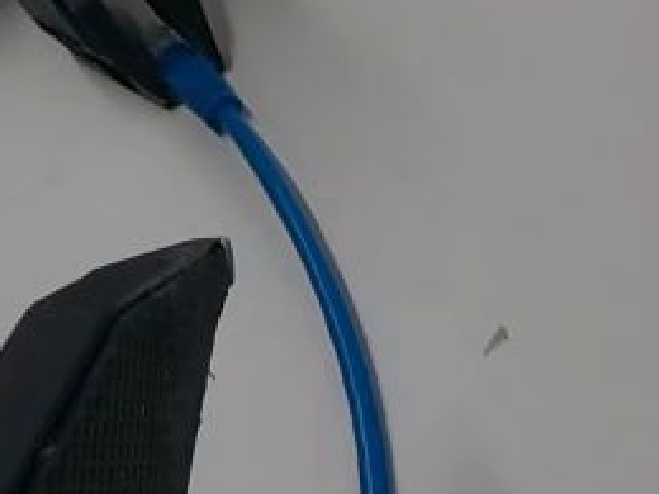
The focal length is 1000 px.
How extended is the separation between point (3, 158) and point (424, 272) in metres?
0.11

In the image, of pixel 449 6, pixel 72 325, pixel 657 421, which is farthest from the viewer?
pixel 449 6

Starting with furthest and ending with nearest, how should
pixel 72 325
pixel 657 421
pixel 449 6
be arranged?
pixel 449 6 → pixel 657 421 → pixel 72 325

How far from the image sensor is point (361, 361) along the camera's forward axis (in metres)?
0.19

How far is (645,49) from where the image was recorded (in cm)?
21.5

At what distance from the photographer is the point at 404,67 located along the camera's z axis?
9.18 inches

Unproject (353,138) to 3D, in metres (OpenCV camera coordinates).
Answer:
(0.006, -0.025, 0.226)

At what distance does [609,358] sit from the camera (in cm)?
18.0

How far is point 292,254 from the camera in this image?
213 mm

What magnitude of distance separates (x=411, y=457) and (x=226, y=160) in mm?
85

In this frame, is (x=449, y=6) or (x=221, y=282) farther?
(x=449, y=6)

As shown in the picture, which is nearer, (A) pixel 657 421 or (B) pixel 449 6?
(A) pixel 657 421

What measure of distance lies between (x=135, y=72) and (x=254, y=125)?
0.03 metres

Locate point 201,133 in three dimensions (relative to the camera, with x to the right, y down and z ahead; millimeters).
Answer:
(-29, -27, 239)

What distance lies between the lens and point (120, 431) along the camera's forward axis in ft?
0.25

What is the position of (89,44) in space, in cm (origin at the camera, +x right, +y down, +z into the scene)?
(-5.6, -4.8, 24.2)

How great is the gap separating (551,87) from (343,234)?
0.186 feet

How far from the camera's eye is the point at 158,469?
85mm

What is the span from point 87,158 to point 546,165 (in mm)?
109

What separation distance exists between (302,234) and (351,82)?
1.78 inches

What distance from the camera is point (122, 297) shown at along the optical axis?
82 millimetres

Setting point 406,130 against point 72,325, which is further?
point 406,130

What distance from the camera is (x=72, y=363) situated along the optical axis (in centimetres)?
7.4
